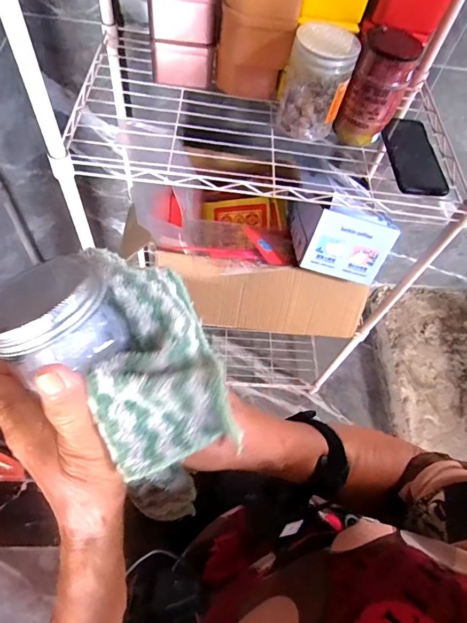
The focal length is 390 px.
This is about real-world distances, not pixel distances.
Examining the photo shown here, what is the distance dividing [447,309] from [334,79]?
1118mm

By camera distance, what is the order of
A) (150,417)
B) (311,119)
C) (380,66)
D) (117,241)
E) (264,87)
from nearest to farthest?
(150,417)
(380,66)
(311,119)
(264,87)
(117,241)

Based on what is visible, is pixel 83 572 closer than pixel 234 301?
Yes

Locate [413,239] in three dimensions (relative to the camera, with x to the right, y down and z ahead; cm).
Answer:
(54.4, -21.7, 118.3)

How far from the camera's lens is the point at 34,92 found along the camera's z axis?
41.4 cm

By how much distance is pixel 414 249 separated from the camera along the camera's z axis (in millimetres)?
1198

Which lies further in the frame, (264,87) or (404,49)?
(264,87)

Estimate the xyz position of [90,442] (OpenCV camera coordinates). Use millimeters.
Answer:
(-76, 70, 209)

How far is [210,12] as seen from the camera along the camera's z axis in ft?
1.790

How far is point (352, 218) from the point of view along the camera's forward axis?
1.892ft

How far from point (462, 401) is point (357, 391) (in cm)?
31.3

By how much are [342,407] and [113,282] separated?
1.154 m

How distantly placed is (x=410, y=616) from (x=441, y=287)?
1.378 meters

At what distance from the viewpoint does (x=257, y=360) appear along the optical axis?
4.070 feet

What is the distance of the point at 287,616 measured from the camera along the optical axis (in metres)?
0.245

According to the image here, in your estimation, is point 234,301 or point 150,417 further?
point 234,301

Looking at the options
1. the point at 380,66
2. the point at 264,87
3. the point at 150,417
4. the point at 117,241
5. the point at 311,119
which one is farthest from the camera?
the point at 117,241

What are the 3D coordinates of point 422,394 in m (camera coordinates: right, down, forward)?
(0.575, 0.253, 1.191)

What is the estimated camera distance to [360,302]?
672mm

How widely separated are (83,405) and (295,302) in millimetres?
528

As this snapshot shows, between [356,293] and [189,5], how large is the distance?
0.489m

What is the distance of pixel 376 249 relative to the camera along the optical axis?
604 millimetres

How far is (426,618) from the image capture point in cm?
19.3
